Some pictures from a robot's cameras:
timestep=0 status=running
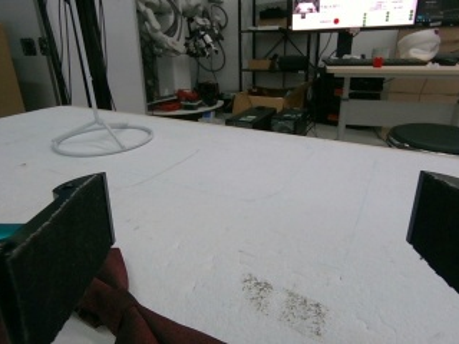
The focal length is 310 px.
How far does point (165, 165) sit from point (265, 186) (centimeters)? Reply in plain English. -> The real-world distance between point (265, 186) and point (165, 165) is approximately 12.4 centimeters.
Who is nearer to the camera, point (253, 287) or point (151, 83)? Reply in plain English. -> In this photo, of point (253, 287) and point (151, 83), the one closer to the camera is point (253, 287).
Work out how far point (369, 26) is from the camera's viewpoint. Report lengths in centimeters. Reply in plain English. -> The distance between the lens and point (369, 26) is 153.3 centimeters.
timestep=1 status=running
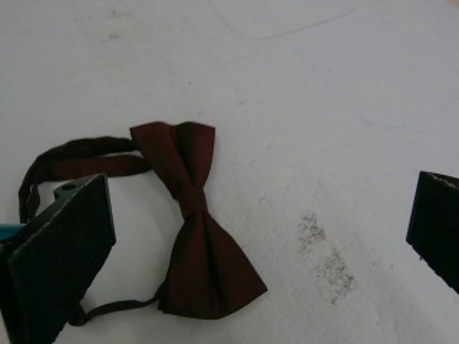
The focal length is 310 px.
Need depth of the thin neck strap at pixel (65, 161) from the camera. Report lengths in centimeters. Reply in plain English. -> From the lens, the thin neck strap at pixel (65, 161) is about 19.7 centimeters away.
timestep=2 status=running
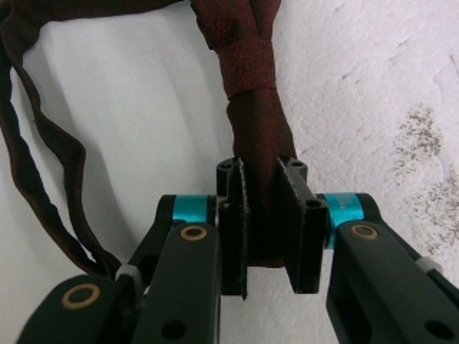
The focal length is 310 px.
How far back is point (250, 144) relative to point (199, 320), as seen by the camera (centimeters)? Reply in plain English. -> Relative to point (199, 320), point (250, 144) is further back by 4.6 centimeters.
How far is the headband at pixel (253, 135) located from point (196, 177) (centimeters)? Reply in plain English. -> The headband at pixel (253, 135) and point (196, 177) are 3.4 centimeters apart.
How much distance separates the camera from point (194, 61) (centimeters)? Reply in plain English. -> From the lens, point (194, 61) is about 12.1 centimeters away.
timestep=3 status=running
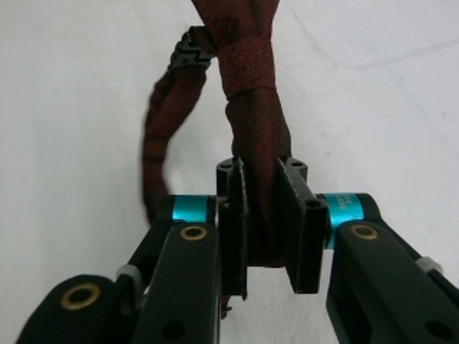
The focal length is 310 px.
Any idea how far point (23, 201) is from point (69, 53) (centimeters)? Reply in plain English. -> In the real scene, point (23, 201) and point (69, 53) are separated by 12.4 centimeters, point to point.
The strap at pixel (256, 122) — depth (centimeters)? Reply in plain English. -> The camera's distance to the strap at pixel (256, 122) comes out to 9.5 centimeters.
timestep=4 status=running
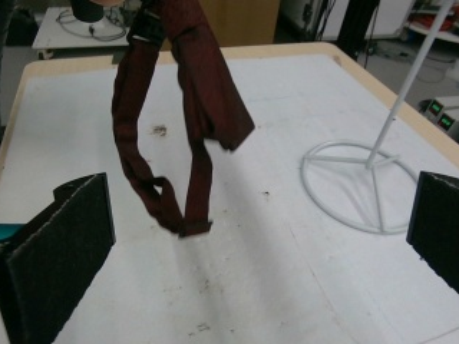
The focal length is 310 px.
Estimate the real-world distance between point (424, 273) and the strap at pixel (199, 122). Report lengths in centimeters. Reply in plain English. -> A straight line from point (424, 273) to the strap at pixel (199, 122) would be 25.5 centimeters long.
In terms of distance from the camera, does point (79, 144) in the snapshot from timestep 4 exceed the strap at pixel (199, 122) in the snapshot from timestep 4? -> Yes
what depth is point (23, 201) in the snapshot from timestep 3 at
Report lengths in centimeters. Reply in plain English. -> The range from the camera to point (23, 201) in the snapshot from timestep 3 is 18.6 centimeters.
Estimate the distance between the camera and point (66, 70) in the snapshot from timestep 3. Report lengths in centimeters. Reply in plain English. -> Point (66, 70) in the snapshot from timestep 3 sits 23.4 centimeters from the camera.
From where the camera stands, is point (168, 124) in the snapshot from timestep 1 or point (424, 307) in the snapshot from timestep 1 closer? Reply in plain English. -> Between point (168, 124) in the snapshot from timestep 1 and point (424, 307) in the snapshot from timestep 1, the one that comes first in depth is point (424, 307) in the snapshot from timestep 1.
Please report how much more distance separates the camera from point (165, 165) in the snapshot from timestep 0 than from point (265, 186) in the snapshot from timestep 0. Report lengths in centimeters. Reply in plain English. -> The distance from the camera to point (165, 165) in the snapshot from timestep 0 exceeds that to point (265, 186) in the snapshot from timestep 0 by 5.8 centimeters.
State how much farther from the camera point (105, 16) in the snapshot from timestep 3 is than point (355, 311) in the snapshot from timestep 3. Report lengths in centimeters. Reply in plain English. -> From the viewpoint, point (105, 16) in the snapshot from timestep 3 is farther than point (355, 311) in the snapshot from timestep 3 by approximately 19.5 centimeters.
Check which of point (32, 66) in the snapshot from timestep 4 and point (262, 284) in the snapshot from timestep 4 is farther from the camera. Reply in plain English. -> Of point (32, 66) in the snapshot from timestep 4 and point (262, 284) in the snapshot from timestep 4, the one with the larger depth is point (32, 66) in the snapshot from timestep 4.
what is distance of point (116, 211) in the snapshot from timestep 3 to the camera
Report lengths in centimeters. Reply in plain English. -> The camera's distance to point (116, 211) in the snapshot from timestep 3 comes out to 18.2 centimeters.
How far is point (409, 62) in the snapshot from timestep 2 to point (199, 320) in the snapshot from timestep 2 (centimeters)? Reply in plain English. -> The segment joining point (409, 62) in the snapshot from timestep 2 and point (199, 320) in the snapshot from timestep 2 has a length of 12.4 centimeters.
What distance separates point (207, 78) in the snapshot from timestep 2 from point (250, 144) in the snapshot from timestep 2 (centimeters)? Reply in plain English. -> The estimated distance from point (250, 144) in the snapshot from timestep 2 to point (207, 78) in the snapshot from timestep 2 is 4.2 centimeters.
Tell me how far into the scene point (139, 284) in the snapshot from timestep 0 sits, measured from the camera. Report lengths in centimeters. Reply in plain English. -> The z-distance from the camera to point (139, 284) in the snapshot from timestep 0 is 18.6 centimeters.
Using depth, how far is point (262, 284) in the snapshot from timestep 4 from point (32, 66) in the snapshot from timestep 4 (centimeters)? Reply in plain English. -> A straight line from point (262, 284) in the snapshot from timestep 4 to point (32, 66) in the snapshot from timestep 4 would be 48.3 centimeters long.
